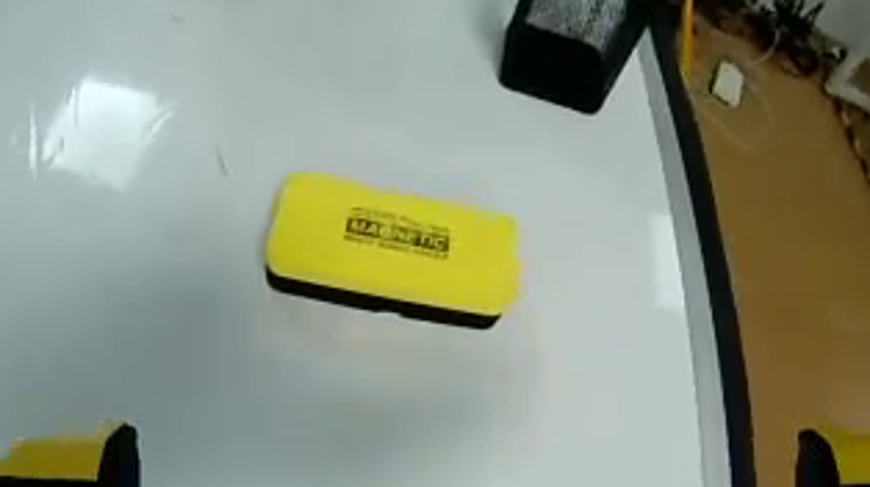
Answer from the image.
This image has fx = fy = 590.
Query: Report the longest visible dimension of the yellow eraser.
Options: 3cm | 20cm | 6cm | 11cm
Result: 11cm
